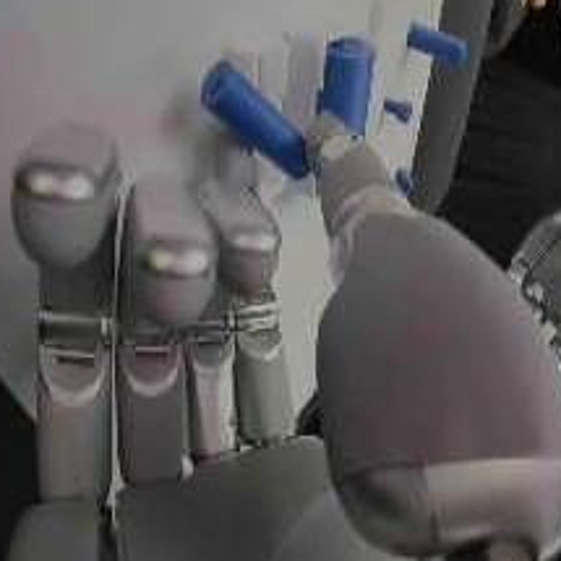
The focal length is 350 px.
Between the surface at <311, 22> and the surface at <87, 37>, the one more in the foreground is the surface at <87, 37>.
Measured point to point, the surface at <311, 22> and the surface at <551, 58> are 310cm apart.
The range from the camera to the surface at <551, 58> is 202cm.
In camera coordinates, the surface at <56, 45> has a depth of 7cm.
